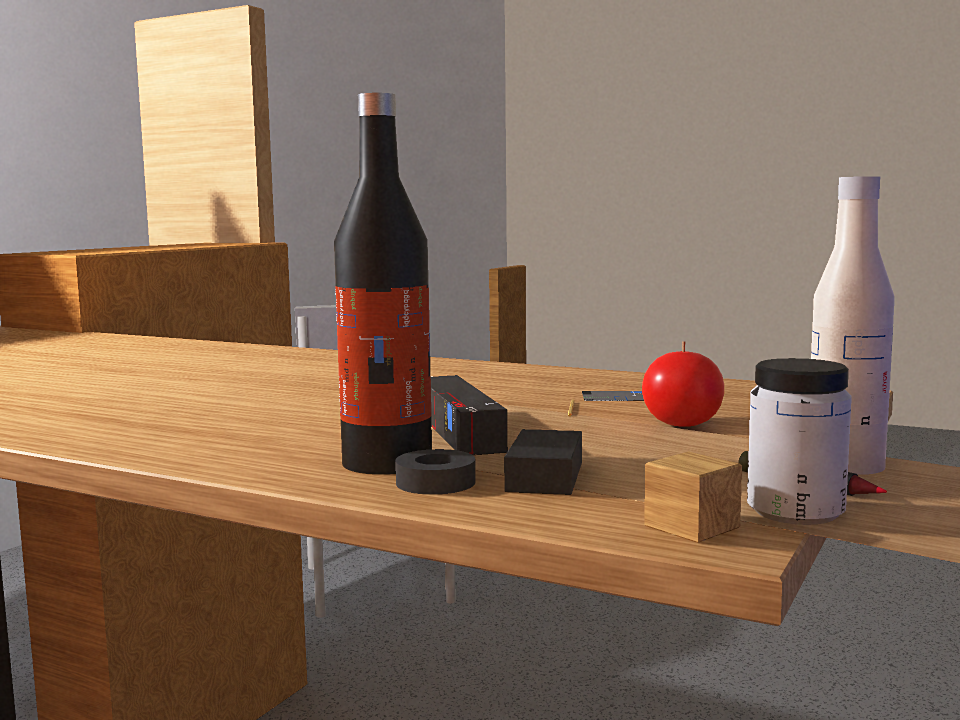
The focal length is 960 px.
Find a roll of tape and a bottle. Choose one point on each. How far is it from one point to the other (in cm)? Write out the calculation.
Roll of tape: at (435, 477), depth ≈ 71.6 cm
Bottle: at (382, 306), depth ≈ 75.1 cm
Gap across the image ≈ 13.7 cm
Depth gap = 75.1 - 71.6 = 3.5 cm
Total distance = √(gap across the image² + depth gap²) = √(13.7² + 3.5²) = 14.1 cm
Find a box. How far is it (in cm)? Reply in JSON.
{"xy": [467, 417], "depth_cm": 82.0}
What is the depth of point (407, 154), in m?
5.107
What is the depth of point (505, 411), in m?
0.829
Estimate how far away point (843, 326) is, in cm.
74.0
